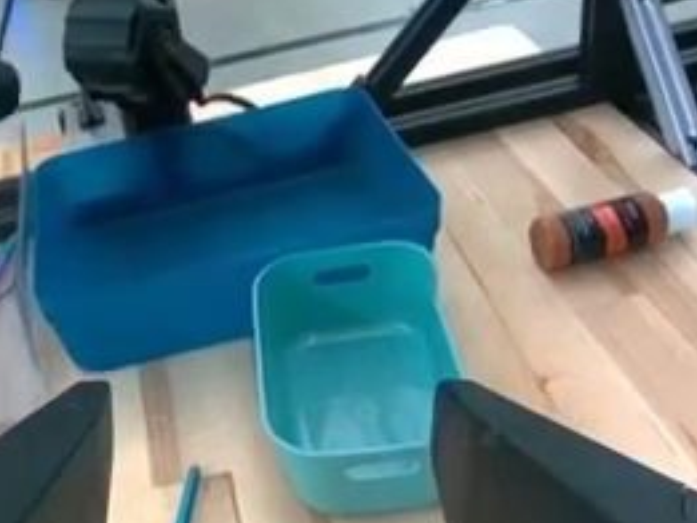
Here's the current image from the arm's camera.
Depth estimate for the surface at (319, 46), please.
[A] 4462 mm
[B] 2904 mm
B

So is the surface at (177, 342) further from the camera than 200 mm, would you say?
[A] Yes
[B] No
A

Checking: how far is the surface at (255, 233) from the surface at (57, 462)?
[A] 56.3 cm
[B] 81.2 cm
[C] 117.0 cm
A

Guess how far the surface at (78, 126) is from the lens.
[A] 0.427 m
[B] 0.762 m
B

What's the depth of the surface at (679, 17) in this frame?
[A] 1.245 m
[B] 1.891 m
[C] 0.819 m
C

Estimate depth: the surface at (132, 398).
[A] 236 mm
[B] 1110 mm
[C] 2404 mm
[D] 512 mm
D

